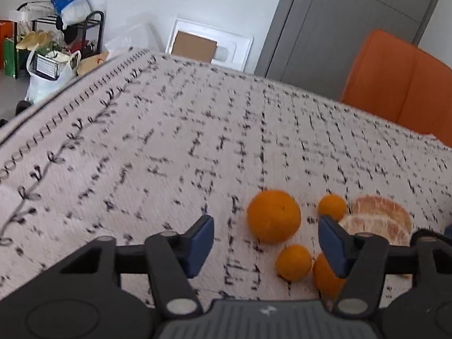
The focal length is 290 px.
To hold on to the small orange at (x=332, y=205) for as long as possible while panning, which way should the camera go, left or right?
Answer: right
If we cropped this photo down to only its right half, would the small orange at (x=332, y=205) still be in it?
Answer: yes
